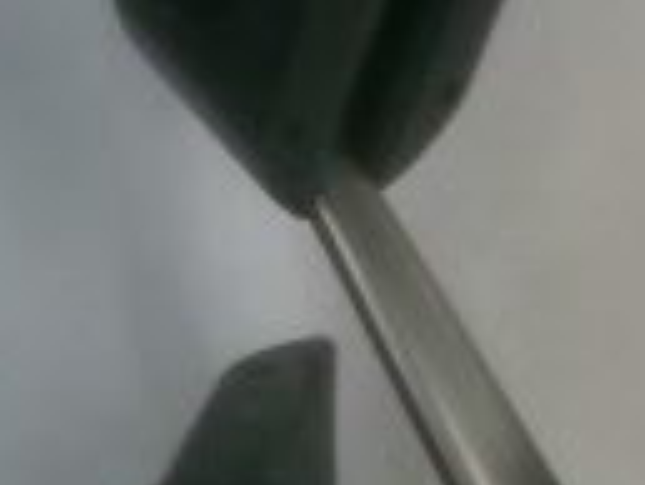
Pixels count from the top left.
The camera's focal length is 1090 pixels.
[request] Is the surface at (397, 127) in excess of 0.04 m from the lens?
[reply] yes
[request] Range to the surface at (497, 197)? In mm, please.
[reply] 157 mm
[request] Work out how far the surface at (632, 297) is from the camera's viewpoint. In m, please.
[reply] 0.155 m
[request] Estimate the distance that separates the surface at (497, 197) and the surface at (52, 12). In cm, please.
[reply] 6.5 cm
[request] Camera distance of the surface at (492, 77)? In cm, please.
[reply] 16.5 cm
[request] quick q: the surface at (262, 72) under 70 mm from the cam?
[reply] no
